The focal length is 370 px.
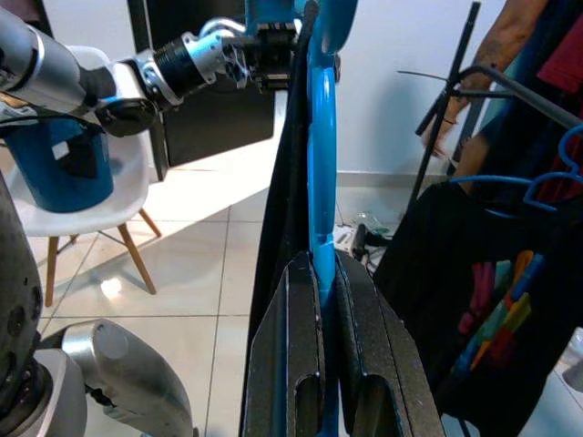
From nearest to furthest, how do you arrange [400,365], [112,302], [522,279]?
[400,365] < [522,279] < [112,302]

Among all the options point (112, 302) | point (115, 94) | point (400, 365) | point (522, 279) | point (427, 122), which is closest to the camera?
point (400, 365)

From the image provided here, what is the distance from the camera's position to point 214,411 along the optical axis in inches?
39.36

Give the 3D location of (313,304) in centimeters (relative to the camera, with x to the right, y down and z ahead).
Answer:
(0.5, 2.0, 7.5)

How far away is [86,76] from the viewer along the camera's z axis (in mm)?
363

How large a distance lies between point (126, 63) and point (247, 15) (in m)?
0.144

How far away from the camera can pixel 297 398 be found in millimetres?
61

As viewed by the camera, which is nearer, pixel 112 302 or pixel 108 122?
pixel 108 122

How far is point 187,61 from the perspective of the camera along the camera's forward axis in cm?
38.8

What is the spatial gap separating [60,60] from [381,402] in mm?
391

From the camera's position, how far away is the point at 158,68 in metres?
0.391

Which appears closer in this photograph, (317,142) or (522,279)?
(317,142)

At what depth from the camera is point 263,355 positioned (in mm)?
68

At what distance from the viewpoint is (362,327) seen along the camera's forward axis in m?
0.072

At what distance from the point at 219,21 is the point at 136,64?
0.101m

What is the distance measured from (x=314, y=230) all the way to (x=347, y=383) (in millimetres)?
35

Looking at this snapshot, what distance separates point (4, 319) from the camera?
28.4 cm

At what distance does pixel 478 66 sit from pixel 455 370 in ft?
1.811

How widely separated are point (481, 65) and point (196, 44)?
1.655 ft

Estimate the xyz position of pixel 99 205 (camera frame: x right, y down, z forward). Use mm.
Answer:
(-547, -12, 1045)

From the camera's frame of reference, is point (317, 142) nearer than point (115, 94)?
Yes

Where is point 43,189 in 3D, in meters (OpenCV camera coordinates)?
(-0.659, -0.051, 0.971)

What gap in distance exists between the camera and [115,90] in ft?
1.245
